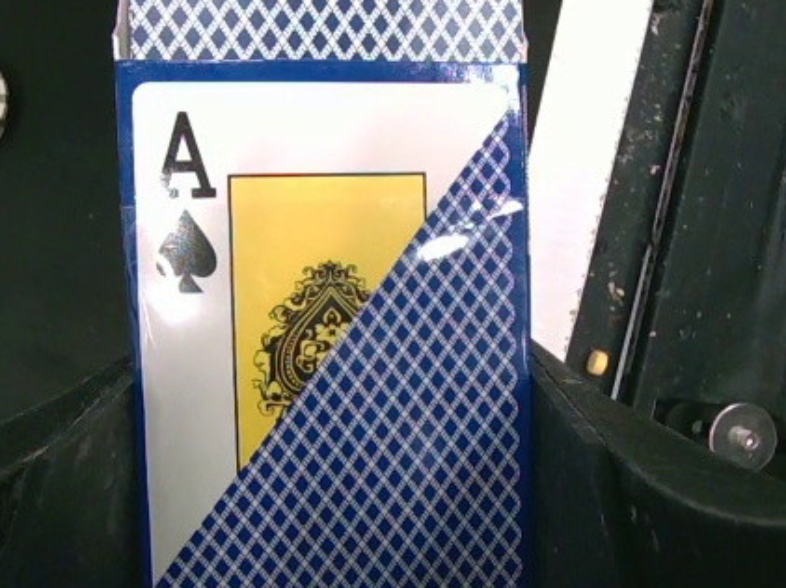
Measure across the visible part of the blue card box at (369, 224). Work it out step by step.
True size ≈ 6.3 cm
Endpoints: (124, 228), (526, 222)
Size in the image = sqrt((526 - 124)^2 + (228 - 222)^2) = 402 px
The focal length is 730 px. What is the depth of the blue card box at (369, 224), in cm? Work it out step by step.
Depth = focal length * true size / size in the image = 730 * 6.3 / 402 = 11.4 cm
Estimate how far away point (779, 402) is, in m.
0.309
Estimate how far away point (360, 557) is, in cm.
11.5
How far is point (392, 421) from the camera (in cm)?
11.6
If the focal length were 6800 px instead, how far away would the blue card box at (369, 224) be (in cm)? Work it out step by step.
Depth = focal length * true size / size in the image = 6800 * 6.3 / 402 = 106.6 cm
